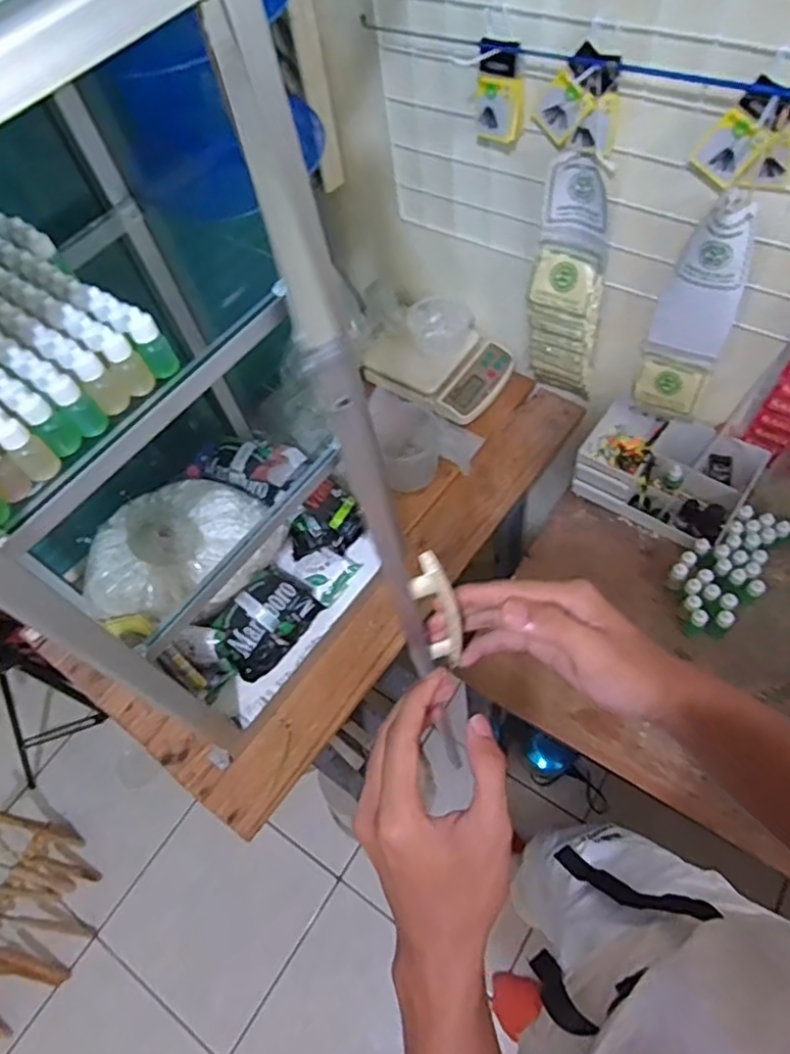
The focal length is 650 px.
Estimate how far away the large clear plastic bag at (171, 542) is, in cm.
79.4
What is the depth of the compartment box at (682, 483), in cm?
98.0
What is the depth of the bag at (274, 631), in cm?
82.5
